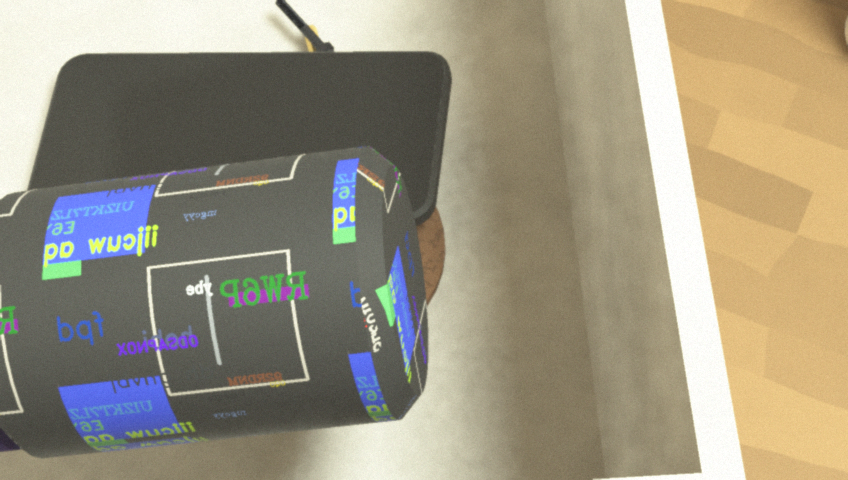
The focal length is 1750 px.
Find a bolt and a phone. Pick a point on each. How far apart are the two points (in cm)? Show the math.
Bolt: at (303, 27), depth ≈ 66.3 cm
Phone: at (244, 113), depth ≈ 63.1 cm
Difference in the image plane ≈ 4.0 cm
Depth difference = 66.3 - 63.1 = 3.2 cm
Distance = sqrt(difference in the image plane^2 + depth difference^2) = sqrt(4.0^2 + 3.2^2) = 5.1 cm
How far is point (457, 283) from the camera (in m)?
0.614
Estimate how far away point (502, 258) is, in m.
0.619
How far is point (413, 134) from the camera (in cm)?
61.5
